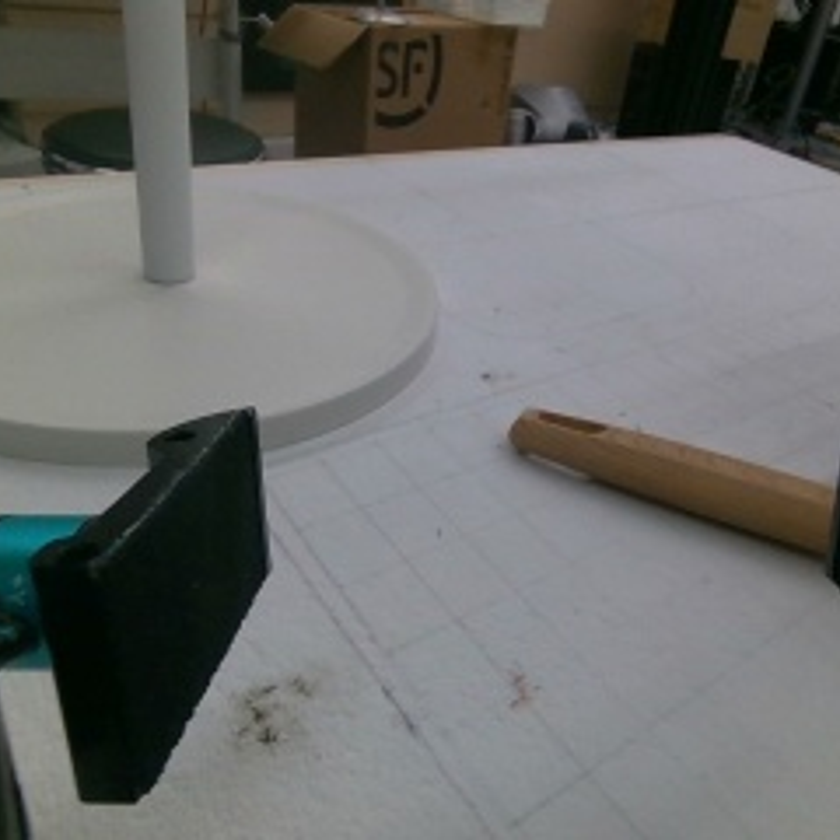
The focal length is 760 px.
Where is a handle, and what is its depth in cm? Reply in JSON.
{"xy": [687, 477], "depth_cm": 23.0}
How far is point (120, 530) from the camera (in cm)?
7.2
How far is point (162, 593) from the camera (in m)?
0.077
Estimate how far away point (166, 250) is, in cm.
28.2
